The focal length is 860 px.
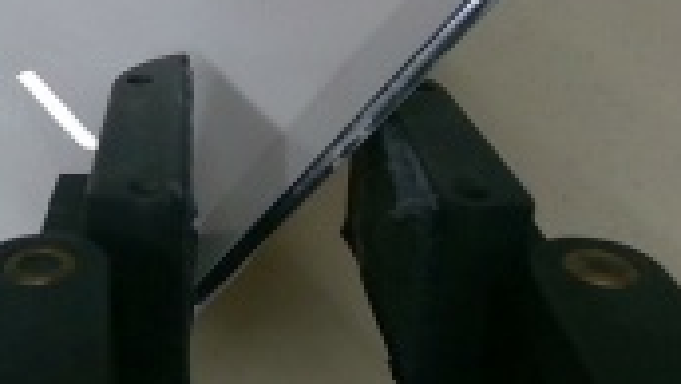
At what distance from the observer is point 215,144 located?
0.315ft

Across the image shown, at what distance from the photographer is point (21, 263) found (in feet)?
0.22

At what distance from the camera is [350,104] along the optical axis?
0.09 meters

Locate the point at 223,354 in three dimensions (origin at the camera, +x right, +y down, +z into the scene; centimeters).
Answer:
(-1.8, 2.4, 13.4)

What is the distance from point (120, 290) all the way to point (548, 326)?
3.4cm

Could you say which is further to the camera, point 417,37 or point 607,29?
point 607,29

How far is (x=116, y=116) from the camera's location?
0.278ft

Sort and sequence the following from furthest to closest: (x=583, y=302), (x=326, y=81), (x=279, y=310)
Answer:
1. (x=279, y=310)
2. (x=326, y=81)
3. (x=583, y=302)

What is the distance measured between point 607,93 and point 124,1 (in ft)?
0.25

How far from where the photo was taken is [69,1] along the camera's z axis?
10.3 centimetres

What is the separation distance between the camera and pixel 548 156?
13.8cm

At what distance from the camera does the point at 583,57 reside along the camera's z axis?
139 millimetres

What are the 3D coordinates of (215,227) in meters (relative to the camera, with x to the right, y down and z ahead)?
(-0.014, 0.004, 0.093)

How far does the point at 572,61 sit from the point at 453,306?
2.90 inches

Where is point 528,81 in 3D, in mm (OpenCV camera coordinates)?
(29, -18, 139)

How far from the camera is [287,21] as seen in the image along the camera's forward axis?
0.313 ft

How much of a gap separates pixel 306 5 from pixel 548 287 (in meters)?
0.04

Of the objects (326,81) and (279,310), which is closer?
(326,81)

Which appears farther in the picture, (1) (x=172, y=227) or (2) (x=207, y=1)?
(2) (x=207, y=1)

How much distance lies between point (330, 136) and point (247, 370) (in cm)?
5.7

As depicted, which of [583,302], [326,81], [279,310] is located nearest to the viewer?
[583,302]

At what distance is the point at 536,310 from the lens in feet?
0.24
